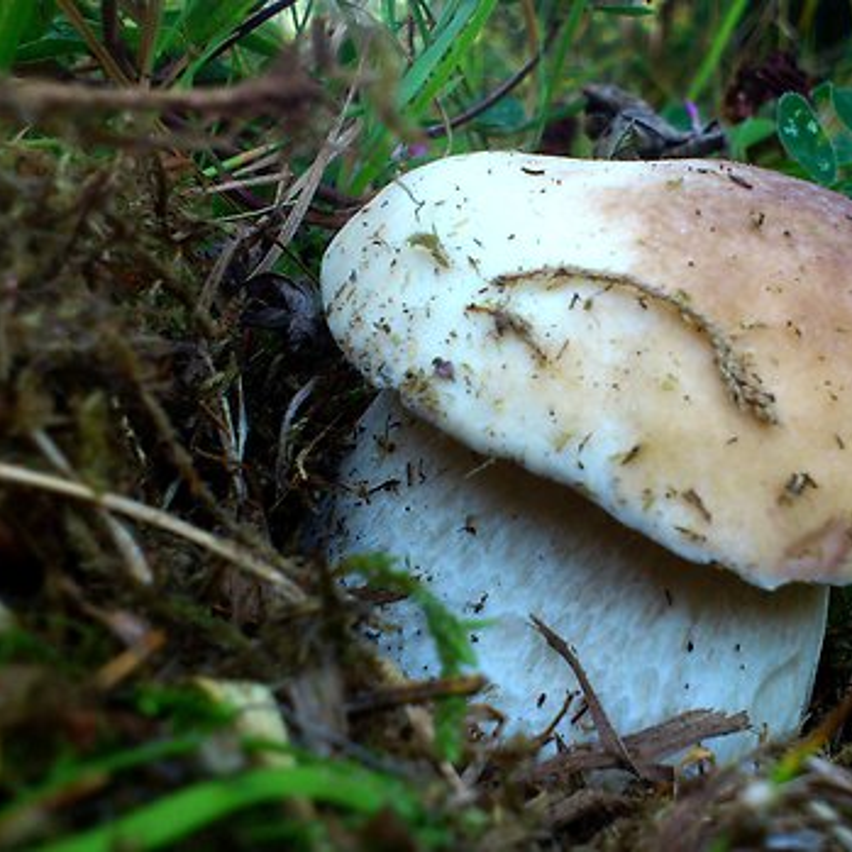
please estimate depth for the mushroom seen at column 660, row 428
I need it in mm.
Depth: 192 millimetres.

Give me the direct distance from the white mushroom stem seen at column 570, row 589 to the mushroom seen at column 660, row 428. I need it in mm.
My estimate is 34 millimetres.

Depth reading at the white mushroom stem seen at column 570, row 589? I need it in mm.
It's about 217 millimetres away.

